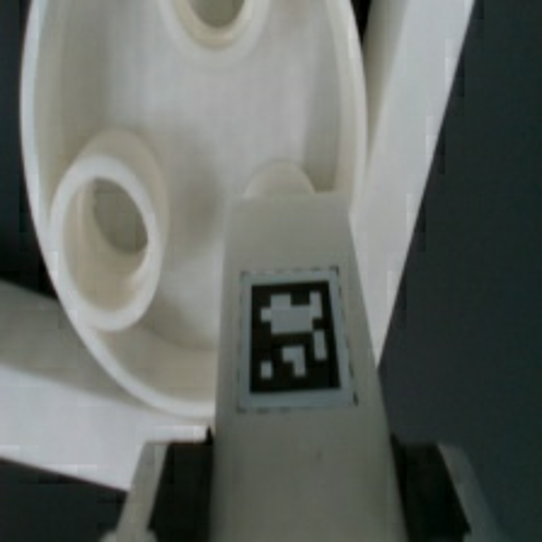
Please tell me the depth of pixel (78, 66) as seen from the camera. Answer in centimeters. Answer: The depth is 12.8 cm.
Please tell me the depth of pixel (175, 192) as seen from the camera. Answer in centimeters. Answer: The depth is 14.2 cm.
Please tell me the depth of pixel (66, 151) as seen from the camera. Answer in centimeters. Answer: The depth is 12.9 cm.
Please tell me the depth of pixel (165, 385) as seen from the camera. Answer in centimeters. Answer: The depth is 14.3 cm.
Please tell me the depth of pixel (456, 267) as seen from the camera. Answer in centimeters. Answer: The depth is 17.4 cm.
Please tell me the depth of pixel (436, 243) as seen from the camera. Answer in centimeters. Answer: The depth is 17.0 cm.
